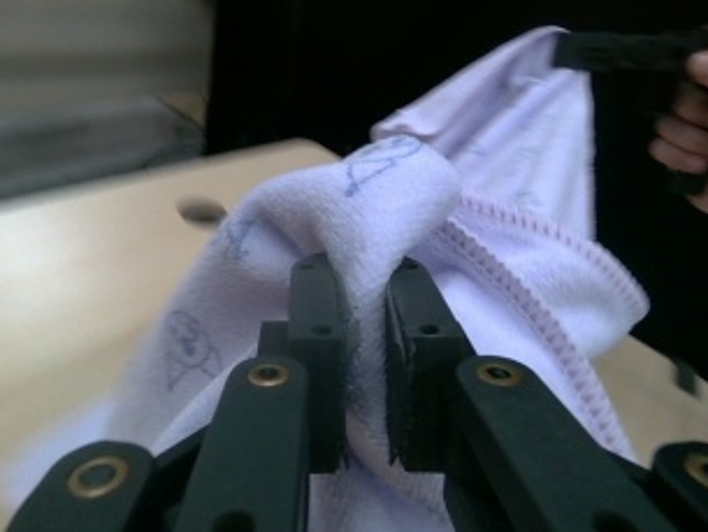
What's the distance from my viewpoint to the spot at [124, 84] in m?
Answer:
around 1.54 metres
What's the distance from my viewpoint to the spot at [98, 349] in m?
Answer:
around 0.32 metres
What's the distance from my viewpoint to the spot at [196, 156] in m?
Answer:
around 1.89 metres
